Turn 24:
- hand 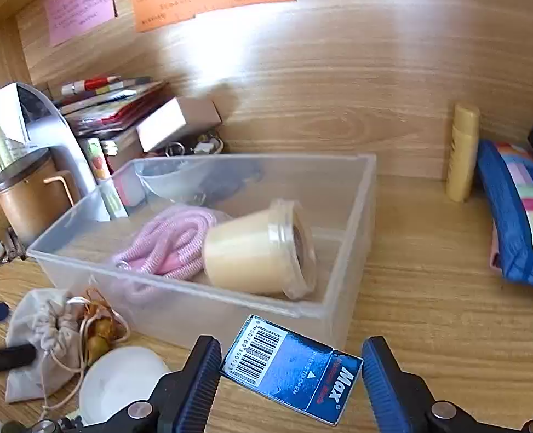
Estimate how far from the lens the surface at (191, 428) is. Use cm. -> Approx. 7.4 centimetres.
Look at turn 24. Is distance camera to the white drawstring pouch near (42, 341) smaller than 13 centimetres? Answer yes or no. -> No.
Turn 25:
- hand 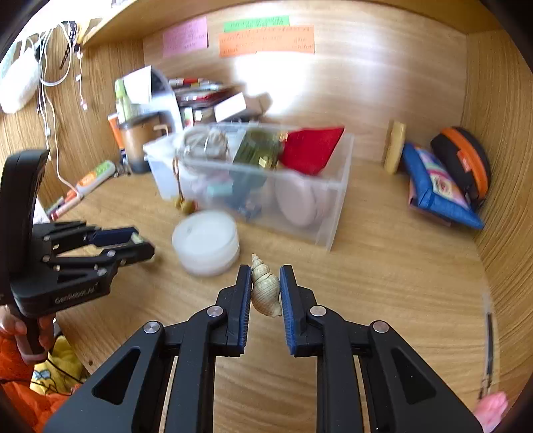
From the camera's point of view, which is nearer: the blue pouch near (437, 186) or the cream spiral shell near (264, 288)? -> The cream spiral shell.
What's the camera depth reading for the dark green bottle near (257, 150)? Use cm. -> Approx. 17.6 centimetres.
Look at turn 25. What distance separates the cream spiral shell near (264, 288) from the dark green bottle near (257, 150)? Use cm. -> Approx. 12.2 centimetres.
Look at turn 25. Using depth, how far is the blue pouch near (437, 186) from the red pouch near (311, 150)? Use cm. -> Approx. 17.9 centimetres.
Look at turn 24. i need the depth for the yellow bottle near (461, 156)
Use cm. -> Approx. 29.0 centimetres.
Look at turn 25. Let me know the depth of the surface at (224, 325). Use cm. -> Approx. 7.3 centimetres.
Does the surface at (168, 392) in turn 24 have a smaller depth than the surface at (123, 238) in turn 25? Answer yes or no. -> Yes.
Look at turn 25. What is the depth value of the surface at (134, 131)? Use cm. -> Approx. 30.7 centimetres.
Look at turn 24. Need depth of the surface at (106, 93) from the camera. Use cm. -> Approx. 37.9 centimetres.
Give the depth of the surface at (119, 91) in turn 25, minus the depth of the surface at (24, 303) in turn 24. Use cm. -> 9.0 centimetres.
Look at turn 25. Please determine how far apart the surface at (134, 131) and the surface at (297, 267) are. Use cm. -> Approx. 36.9 centimetres.
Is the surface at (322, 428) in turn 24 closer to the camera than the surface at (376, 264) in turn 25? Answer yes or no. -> Yes.
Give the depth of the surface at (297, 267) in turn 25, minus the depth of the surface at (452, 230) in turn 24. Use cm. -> -9.4 centimetres.
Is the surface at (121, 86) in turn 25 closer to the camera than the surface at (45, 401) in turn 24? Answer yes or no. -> No.
